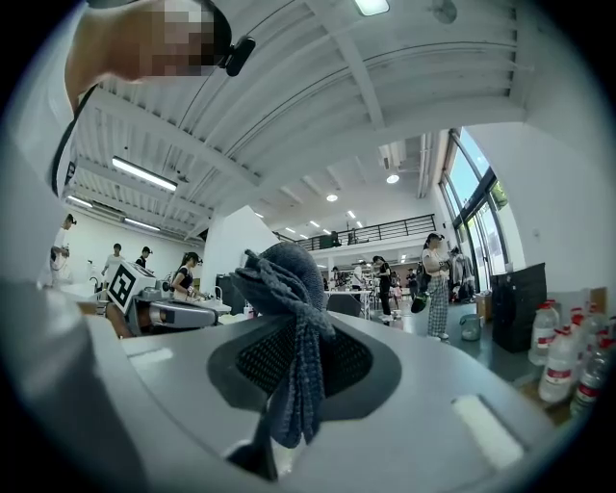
### How far does the point at (208, 318) lie from the point of view of this shot?
roughly 0.17 m

### distance from the point at (205, 169) to the point at (413, 222)?
roughly 7.50 m

### checking depth order, the point at (183, 178) or the point at (413, 222) nearer the camera?
the point at (183, 178)

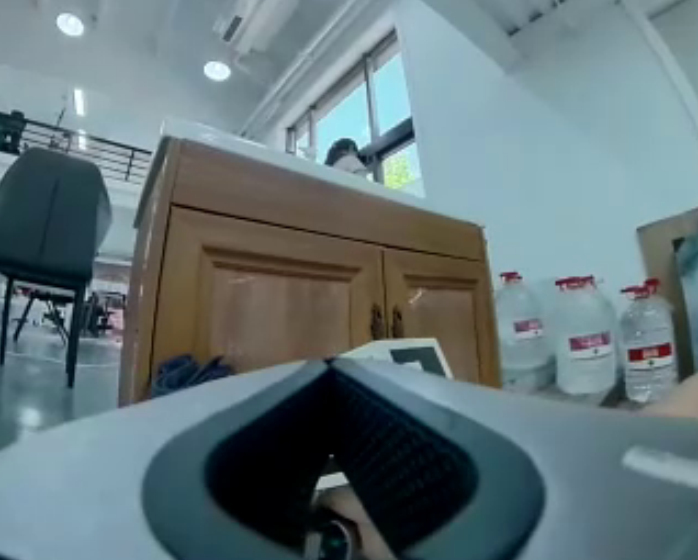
### How far does the point at (218, 266) lie from the point of view of this shot?
roughly 0.31 m

### distance from the point at (218, 266) to the point at (523, 104)?
roughly 3.04 m

### checking depth order, the point at (477, 3) or the point at (523, 104) nearer the camera?
the point at (477, 3)

